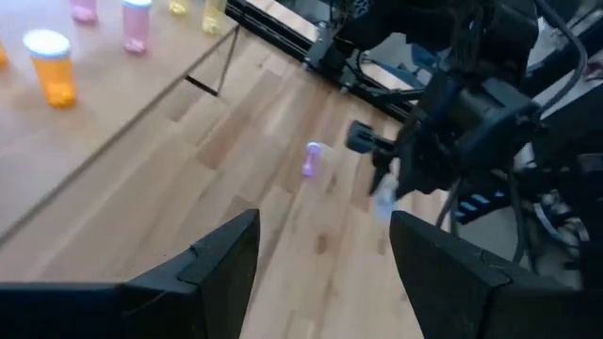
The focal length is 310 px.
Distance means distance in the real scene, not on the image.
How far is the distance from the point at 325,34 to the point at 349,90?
17.1cm

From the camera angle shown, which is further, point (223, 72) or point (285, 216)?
point (223, 72)

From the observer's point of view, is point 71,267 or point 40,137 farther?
point 71,267

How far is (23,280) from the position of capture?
1.031 feet

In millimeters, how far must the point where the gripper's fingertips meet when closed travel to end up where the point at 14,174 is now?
257

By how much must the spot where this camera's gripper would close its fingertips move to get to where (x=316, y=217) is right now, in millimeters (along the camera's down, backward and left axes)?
(55, -393, -11)

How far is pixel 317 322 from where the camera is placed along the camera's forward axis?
16.37 inches

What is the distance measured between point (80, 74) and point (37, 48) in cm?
7.0

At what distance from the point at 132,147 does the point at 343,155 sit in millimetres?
366

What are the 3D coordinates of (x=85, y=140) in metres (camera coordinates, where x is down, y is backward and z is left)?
(-0.027, -0.262, 0.189)

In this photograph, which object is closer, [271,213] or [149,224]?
[149,224]

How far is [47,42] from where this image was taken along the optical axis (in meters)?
0.231

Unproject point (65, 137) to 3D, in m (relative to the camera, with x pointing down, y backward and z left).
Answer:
(-0.030, -0.257, 0.202)

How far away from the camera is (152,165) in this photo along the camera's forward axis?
17.10 inches

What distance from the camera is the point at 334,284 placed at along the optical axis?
455 millimetres

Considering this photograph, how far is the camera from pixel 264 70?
648 mm

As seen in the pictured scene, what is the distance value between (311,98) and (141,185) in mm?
387

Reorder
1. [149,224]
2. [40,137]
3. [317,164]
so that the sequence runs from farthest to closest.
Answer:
[317,164]
[149,224]
[40,137]

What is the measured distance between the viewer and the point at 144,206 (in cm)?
40.1

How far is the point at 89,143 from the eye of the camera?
263mm

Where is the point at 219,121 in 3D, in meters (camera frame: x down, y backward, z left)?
(-0.086, -0.524, 0.145)

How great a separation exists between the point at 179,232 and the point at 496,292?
1.320 feet

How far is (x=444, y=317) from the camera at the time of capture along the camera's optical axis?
75 mm

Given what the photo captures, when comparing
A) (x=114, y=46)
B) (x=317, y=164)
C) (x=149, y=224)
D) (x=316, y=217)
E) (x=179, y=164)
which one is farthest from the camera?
(x=317, y=164)

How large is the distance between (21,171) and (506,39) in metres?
0.447

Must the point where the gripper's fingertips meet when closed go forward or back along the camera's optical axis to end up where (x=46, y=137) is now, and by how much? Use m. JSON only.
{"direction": "forward", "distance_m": 0.141}

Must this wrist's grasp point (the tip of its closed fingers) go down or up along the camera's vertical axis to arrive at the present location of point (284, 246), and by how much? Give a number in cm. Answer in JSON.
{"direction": "down", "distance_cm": 9.1}
